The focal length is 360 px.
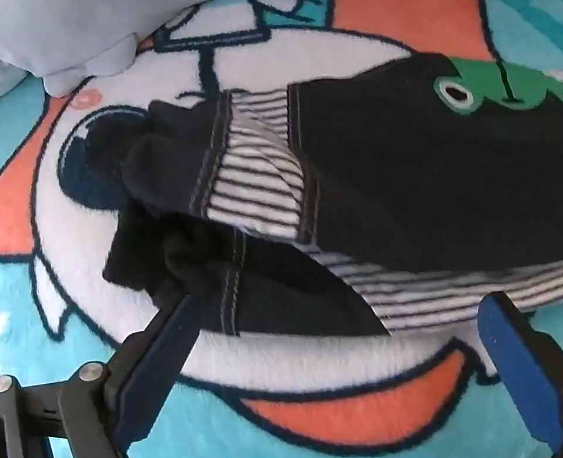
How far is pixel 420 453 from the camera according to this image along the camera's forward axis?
0.491ft

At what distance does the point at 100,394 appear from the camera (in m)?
0.073

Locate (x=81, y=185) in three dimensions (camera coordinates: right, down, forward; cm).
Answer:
(-15.1, -2.8, 24.0)

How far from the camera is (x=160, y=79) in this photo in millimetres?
262

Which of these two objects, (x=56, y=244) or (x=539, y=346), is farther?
(x=56, y=244)

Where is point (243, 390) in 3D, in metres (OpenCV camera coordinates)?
(-0.022, 0.084, 0.177)

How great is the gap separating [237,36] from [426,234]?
0.690ft

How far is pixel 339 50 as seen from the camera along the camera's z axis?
236 millimetres

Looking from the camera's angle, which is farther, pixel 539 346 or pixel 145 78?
pixel 145 78

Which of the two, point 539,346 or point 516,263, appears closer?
point 539,346

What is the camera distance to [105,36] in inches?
10.22

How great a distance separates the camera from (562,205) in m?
0.159

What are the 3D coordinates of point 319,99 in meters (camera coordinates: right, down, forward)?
(0.022, -0.078, 0.208)

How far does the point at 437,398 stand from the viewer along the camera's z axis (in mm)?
158

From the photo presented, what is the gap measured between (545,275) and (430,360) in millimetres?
77

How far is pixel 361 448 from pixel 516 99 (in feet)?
0.754

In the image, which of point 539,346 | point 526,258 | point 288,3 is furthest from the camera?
point 288,3

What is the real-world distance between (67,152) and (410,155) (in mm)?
259

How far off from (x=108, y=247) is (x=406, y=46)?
24.9cm

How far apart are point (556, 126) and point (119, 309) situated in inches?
11.71

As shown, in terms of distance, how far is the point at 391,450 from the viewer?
15.3cm

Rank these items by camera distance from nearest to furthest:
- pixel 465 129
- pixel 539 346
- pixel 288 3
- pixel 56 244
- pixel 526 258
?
pixel 539 346, pixel 526 258, pixel 465 129, pixel 56 244, pixel 288 3

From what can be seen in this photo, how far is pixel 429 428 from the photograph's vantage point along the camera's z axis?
15.3cm
